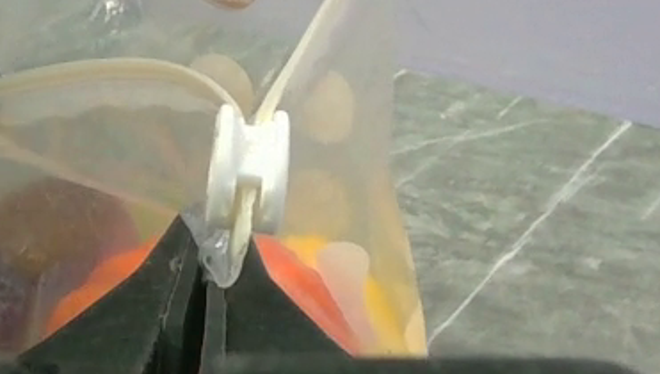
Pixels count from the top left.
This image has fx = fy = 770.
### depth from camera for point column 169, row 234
roughly 12.9 cm

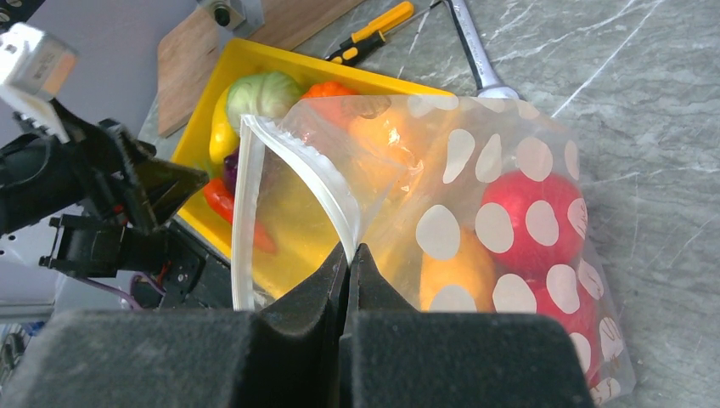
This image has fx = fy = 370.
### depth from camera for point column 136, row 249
roughly 50.9 cm

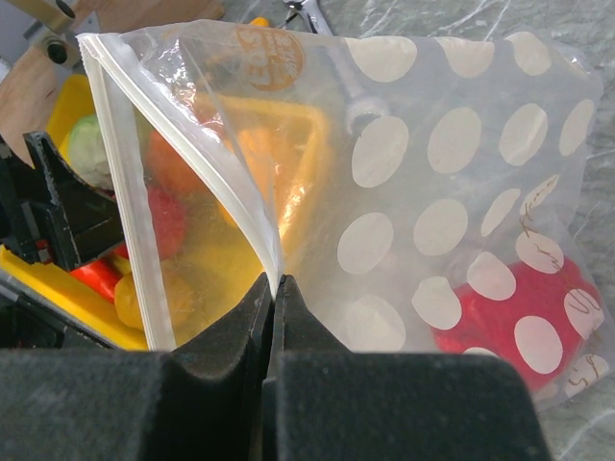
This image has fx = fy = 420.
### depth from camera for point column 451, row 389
roughly 3.2 cm

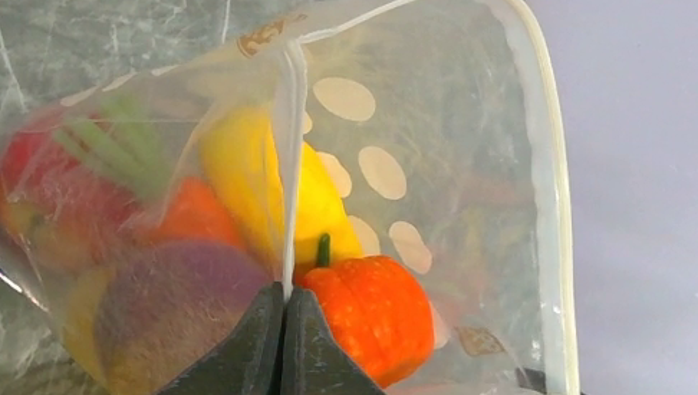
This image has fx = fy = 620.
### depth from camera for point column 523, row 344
roughly 24.5 cm

